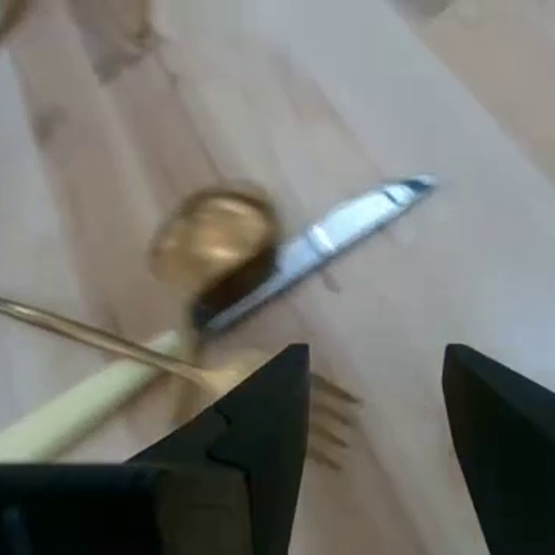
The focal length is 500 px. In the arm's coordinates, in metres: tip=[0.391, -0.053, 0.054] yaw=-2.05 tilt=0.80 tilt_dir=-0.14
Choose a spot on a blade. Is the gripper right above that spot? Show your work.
Blade: at (375, 208)
Where the gripper would land: (421, 398)
Error right in the image ≈ -0.011 m
Error up in the image ≈ 0.067 m
Image right, in the arm's axes = (cos(yaw), sin(yaw)) = (cos(-2.05), sin(-2.05)) = (-0.461, -0.887)
Image up, in the arm's axes = (-sin(yaw), cos(yaw)) = (0.887, -0.461)
Move = error right × image right + error up × image up = -0.011 × (-0.461, -0.887) + 0.067 × (0.887, -0.461) = (0.065, -0.021) m
New position = tip + move = (0.391, -0.053) + (0.065, -0.021) = (0.456, -0.074) m
Length of the move = √(0.065² + (-0.021)²) = 0.068 m
Lined up (within 0.02 m)? 0.068 ≥ 0.02, so no
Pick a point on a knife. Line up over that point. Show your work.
Knife: at (50, 430)
Where the gripper would land: (421, 398)
Error right in the image ≈ -0.143 m
Error up in the image ≈ -0.006 m
Image right, in the arm's axes = (cos(yaw), sin(yaw)) = (cos(-2.05), sin(-2.05)) = (-0.461, -0.887)
Image up, in the arm's axes = (-sin(yaw), cos(yaw)) = (0.887, -0.461)
Move = error right × image right + error up × image up = -0.143 × (-0.461, -0.887) + (-0.006) × (0.887, -0.461) = (0.061, 0.130) m
New position = tip + move = (0.391, -0.053) + (0.061, 0.130) = (0.452, 0.077) m
Length of the move = √(0.061² + 0.130²) = 0.144 m
Lined up before moving (within 0.02 m)? 0.144 ≥ 0.02, so no
